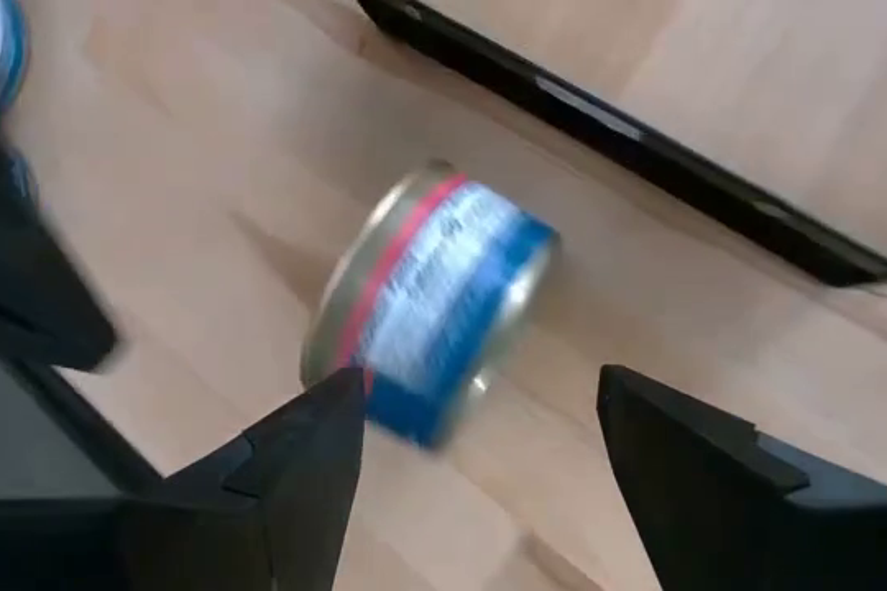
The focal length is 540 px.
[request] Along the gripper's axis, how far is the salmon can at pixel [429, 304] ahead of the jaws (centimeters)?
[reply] 2.7 cm.
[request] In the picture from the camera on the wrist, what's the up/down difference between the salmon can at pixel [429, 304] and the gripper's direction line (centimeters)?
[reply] 0.8 cm up.
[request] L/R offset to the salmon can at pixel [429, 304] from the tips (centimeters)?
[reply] 1.3 cm left.
